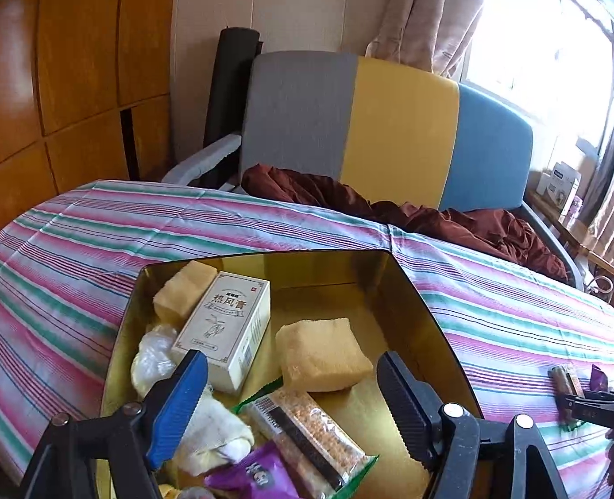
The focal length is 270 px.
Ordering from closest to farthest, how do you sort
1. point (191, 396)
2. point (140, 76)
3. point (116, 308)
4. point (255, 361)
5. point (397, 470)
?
point (191, 396) → point (397, 470) → point (255, 361) → point (116, 308) → point (140, 76)

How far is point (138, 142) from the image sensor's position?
92.4 cm

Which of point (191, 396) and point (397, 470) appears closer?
point (191, 396)

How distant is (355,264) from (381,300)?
5.3cm

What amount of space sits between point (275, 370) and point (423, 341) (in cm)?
14.3

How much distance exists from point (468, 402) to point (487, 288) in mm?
260

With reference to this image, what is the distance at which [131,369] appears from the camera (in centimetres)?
17.0

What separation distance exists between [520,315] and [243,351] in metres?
0.41

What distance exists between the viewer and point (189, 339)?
0.604 feet

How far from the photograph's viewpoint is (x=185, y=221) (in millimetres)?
407

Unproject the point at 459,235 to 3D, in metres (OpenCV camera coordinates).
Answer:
(0.291, -0.033, 0.459)

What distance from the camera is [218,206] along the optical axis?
0.45 metres

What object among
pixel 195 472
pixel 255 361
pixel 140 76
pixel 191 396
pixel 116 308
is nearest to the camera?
pixel 191 396

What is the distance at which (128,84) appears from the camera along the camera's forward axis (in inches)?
30.07

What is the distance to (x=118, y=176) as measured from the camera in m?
0.88

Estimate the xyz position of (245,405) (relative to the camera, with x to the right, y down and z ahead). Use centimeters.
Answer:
(-4.4, 11.4, 17.2)

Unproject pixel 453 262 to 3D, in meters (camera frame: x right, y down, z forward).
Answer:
(0.236, 0.016, 0.393)

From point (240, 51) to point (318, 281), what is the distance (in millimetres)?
1036

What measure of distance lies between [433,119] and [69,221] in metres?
1.07

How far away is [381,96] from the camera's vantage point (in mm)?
800

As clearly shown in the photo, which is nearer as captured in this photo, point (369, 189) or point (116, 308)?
point (116, 308)

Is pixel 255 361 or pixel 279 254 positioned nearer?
pixel 255 361

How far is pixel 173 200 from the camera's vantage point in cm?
46.2
